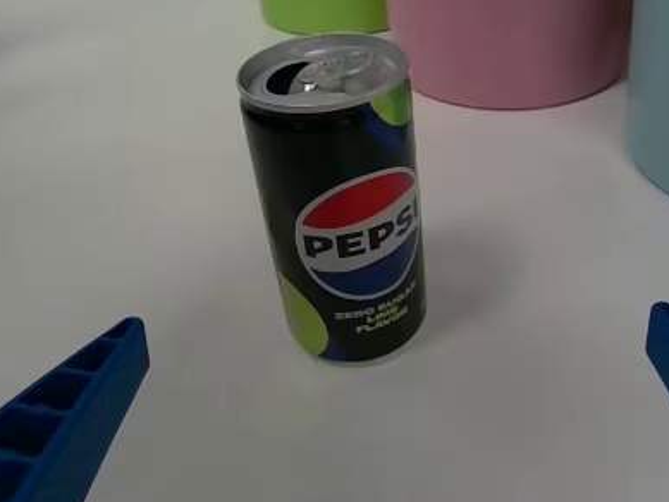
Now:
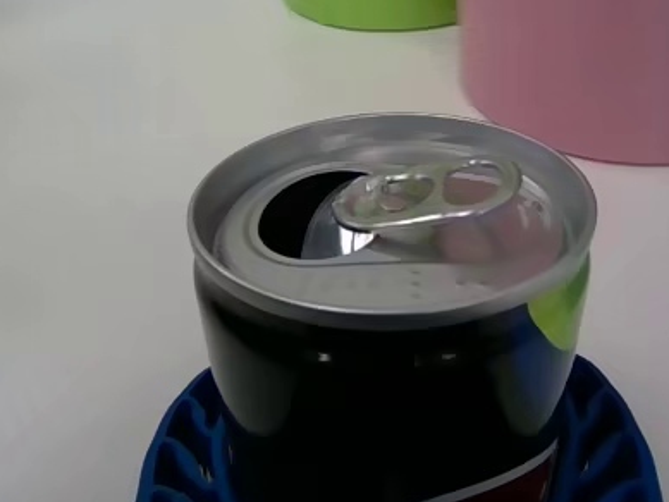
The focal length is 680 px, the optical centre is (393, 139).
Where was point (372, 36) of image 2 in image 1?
hidden
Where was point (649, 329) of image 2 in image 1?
[495, 193]
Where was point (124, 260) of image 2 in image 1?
[155, 176]
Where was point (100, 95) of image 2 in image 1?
[126, 84]
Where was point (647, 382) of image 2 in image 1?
[488, 217]
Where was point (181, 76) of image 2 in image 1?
[186, 70]
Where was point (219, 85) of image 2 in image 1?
[214, 74]
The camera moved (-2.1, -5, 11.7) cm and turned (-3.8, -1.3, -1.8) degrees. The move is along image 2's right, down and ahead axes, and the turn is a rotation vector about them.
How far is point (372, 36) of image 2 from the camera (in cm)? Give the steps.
Match in image 1: hidden, so can't triangulate
Estimated depth ≈ 37.1 cm
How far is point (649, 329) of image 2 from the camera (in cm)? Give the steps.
Match in image 1: (495, 193)
Lens distortion: small
Corrected for the turn = (495, 193) rotated by (3.8, 1.3, 1.8) degrees = (509, 151)
Shift in y = 151 − 329 = -178 px
Pixels from centre = 151 − 139 = 12 px
Depth = (focal length × move down − pixels from centre × move ahead) ÷ shift = (680 × (-5) − 12 × 11.7) ÷ (-178) = (-3400 − 140.4) ÷ (-178) = -3540.4 ÷ (-178) = 19.9 cm
